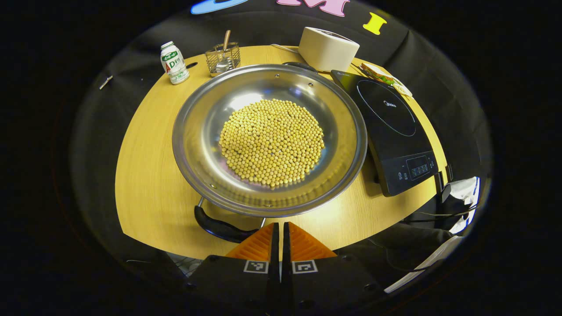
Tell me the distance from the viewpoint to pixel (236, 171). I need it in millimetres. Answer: 192 millimetres
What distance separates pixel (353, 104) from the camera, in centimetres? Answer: 19.0 centimetres
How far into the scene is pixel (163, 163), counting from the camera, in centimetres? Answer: 19.6 centimetres
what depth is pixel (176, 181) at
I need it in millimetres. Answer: 190 millimetres
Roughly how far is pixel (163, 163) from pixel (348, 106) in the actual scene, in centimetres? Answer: 34.9 centimetres
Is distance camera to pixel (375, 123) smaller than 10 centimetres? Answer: no
